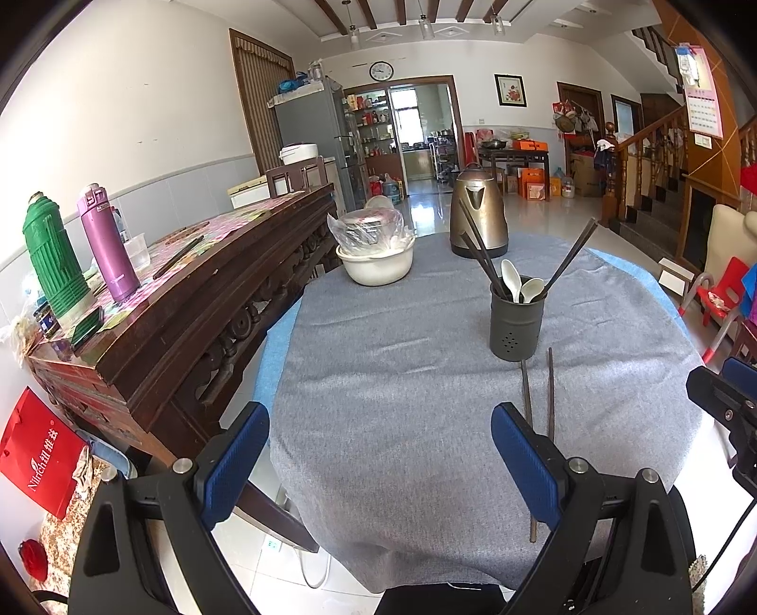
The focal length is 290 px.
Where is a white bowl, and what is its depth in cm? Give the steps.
Pixel: (382, 270)
Opposite edges: (344, 267), (412, 260)
Apparent span = sqrt((412 - 344)^2 + (267 - 260)^2) = 68 px
True span ≈ 14.9 cm
Distance = focal length * true span / apparent span = 290 * 14.9 / 68 = 63.5 cm
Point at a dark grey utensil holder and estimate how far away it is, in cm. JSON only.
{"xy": [516, 323], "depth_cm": 34.8}
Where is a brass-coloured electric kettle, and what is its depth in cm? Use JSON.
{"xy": [477, 188], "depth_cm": 59.0}
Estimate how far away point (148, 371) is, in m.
0.281
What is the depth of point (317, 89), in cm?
214.6
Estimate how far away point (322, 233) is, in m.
0.915
